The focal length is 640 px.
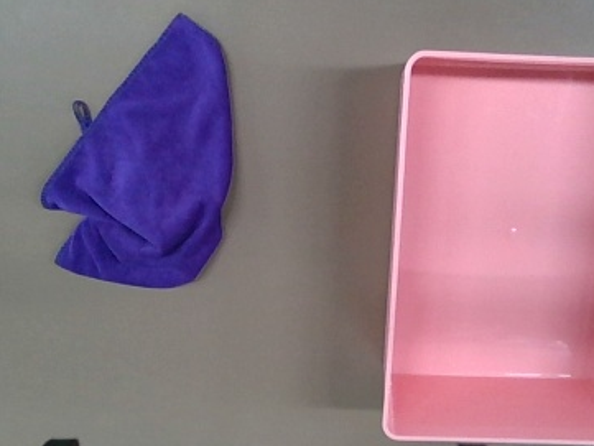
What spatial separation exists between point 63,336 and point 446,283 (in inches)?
14.99

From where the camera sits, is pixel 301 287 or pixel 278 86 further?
pixel 301 287

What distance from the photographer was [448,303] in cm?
60.7

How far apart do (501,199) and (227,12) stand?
296mm

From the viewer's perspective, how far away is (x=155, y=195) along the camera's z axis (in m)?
0.573

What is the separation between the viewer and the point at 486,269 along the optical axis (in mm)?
596

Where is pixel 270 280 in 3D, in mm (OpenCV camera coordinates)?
(-25, 55, 614)

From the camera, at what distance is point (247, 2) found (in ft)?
1.802

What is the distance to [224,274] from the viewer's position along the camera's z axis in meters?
0.615

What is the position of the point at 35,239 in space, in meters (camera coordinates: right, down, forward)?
(-0.250, 0.016, 0.615)

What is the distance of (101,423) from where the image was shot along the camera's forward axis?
2.174 feet

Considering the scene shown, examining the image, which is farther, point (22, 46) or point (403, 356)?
point (403, 356)

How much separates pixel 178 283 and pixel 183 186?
98 mm

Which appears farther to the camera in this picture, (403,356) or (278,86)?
(403,356)

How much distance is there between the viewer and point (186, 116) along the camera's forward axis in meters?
0.572

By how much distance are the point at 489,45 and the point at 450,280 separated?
217 millimetres

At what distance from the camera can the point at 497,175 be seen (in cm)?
57.3

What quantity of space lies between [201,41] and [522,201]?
12.65 inches

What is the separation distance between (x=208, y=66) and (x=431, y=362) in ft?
1.157

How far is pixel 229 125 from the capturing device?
57.5 cm

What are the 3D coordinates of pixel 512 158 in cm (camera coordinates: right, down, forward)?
(19.4, -5.8, 56.8)
